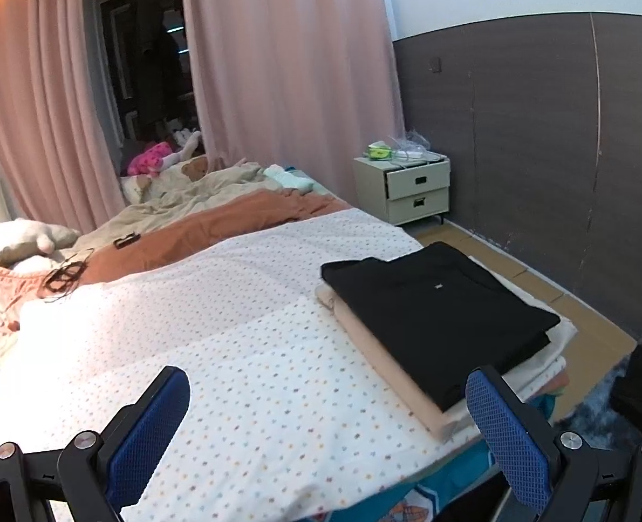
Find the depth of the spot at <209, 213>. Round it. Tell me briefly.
The range from the camera to the spot at <209, 213> is 115 cm.
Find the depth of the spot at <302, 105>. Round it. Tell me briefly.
The range from the camera to the spot at <302, 105> is 176 cm.
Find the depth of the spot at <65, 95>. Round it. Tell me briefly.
The range from the camera to the spot at <65, 95> is 127 cm.
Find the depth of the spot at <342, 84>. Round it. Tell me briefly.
The range from the camera to the spot at <342, 84> is 176 cm.
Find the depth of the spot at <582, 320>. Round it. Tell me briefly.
The range from the camera to the spot at <582, 320> is 101 cm.
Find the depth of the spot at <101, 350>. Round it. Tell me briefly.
The range from the camera to the spot at <101, 350> is 68 cm.
